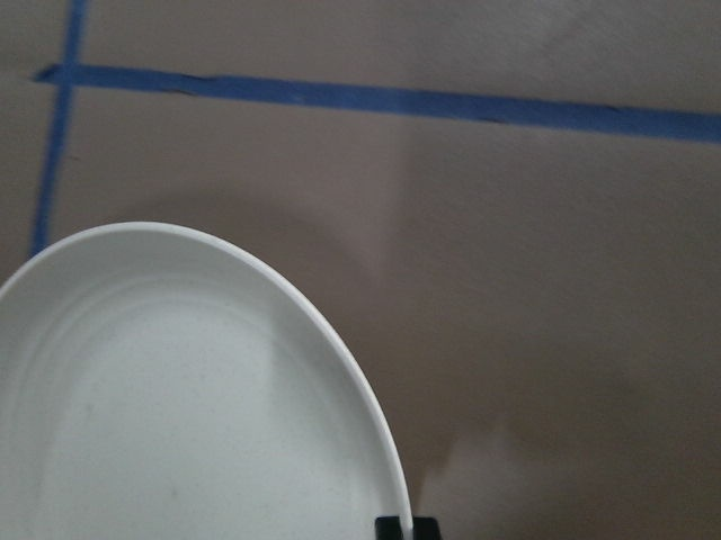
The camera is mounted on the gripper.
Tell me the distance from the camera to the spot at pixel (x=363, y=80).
20.8 cm

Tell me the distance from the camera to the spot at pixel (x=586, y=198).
18.8 cm

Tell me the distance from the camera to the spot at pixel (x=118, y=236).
19.2 cm

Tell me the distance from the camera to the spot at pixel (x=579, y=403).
18.5 cm

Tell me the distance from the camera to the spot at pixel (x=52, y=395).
22.1 cm

